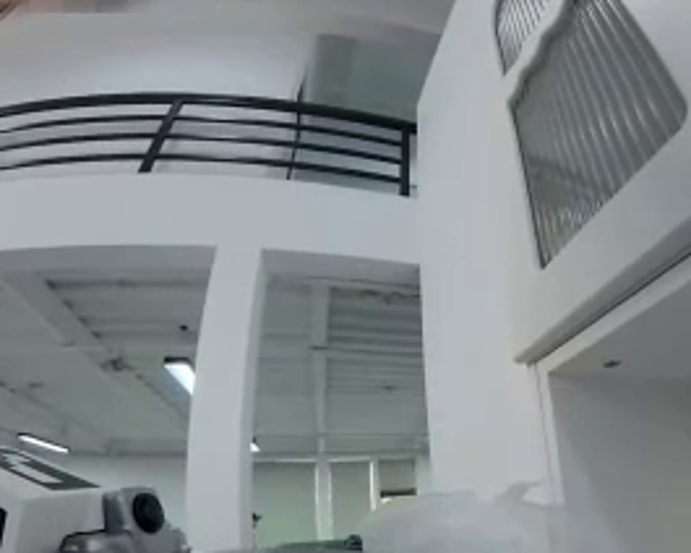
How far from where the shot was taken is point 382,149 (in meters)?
2.82

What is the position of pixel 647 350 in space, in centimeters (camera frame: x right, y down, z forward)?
(23.2, 4.8, 24.3)

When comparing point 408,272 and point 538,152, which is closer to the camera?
point 538,152

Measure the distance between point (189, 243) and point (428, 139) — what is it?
4.521ft

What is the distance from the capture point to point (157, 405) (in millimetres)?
4503

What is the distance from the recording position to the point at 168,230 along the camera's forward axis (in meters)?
2.10

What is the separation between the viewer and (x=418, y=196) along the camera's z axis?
235.8cm

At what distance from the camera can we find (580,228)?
0.878 feet

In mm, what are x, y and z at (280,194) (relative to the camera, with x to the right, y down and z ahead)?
(-344, -427, 2238)

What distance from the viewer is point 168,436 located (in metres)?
5.28

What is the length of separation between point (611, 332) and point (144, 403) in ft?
16.57

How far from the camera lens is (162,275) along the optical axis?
105.54 inches

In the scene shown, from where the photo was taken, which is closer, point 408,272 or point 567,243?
point 567,243

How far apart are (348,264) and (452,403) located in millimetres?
1011

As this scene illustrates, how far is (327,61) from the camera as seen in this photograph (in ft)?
12.35

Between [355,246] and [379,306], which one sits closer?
[355,246]

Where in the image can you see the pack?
(501,536)

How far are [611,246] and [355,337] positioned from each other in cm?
288.1
